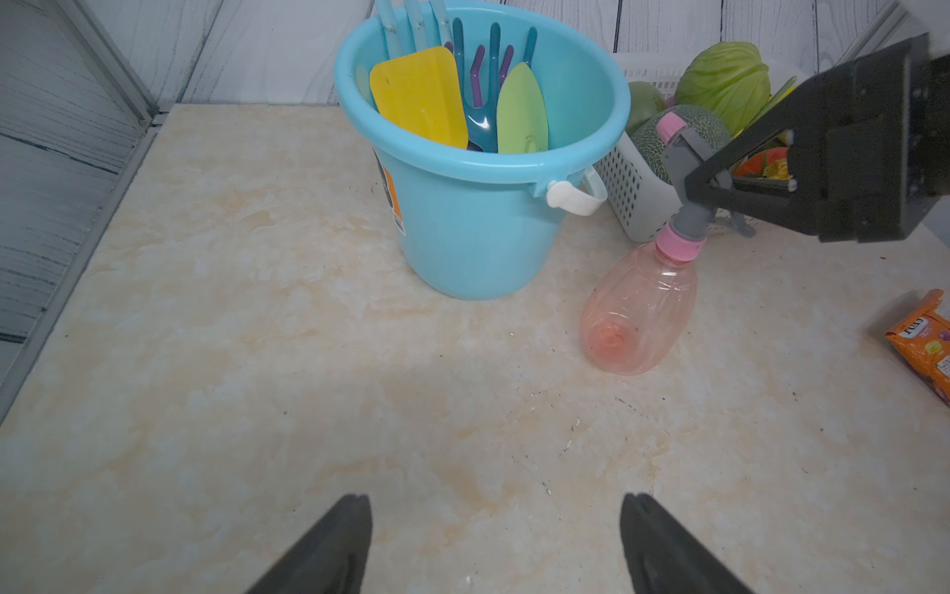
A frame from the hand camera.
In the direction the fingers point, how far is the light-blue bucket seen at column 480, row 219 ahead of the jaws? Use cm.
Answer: 17.8
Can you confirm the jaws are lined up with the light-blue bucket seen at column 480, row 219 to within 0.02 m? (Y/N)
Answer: N
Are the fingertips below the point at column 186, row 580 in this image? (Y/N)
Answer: N
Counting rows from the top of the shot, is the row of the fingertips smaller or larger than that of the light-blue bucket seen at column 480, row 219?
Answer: larger
